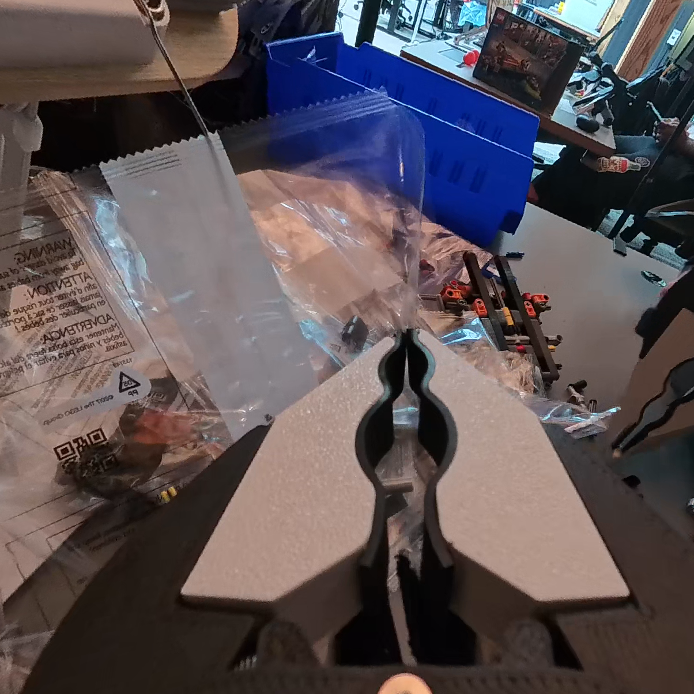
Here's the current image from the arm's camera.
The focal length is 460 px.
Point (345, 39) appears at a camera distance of 4523 mm.
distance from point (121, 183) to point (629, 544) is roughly 145 mm
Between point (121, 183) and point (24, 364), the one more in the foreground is point (121, 183).
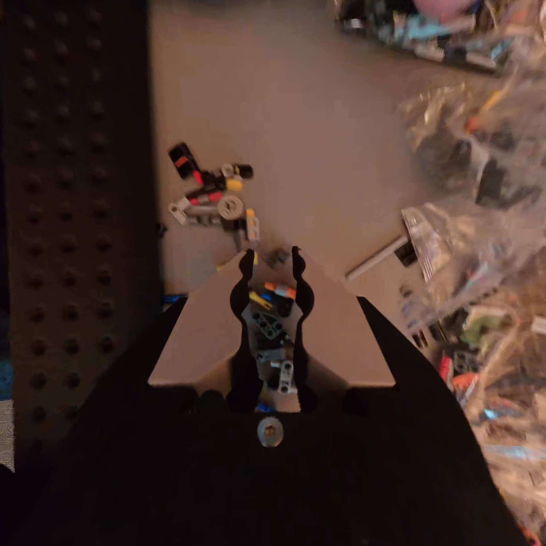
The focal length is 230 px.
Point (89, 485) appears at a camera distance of 42 mm.
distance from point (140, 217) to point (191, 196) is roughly 39 mm
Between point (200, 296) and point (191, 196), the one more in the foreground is point (200, 296).
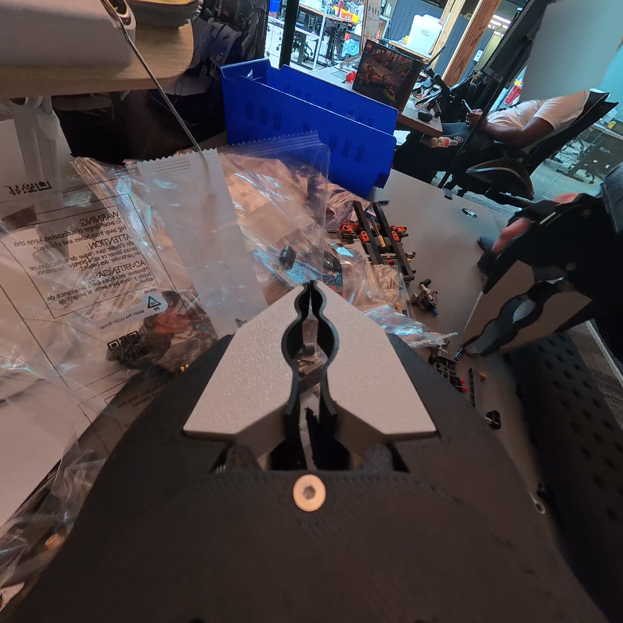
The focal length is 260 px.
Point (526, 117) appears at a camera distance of 1509 mm.
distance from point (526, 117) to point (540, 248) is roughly 1968 mm
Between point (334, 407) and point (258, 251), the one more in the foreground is point (334, 407).
